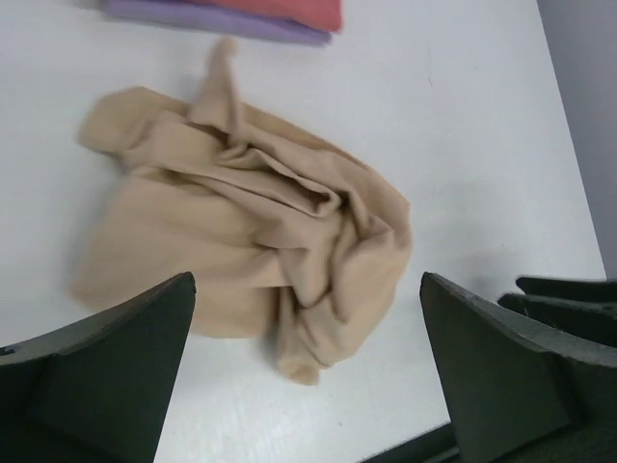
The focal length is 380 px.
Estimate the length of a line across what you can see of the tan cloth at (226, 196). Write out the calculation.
True size ~ 28.1 cm
Endpoints: (86, 146), (407, 262)
Size in pixels = sqrt((407 - 86)**2 + (262 - 146)**2) = 341 px
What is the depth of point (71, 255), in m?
0.297
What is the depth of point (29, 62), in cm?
30.1
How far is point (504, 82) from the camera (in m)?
0.558
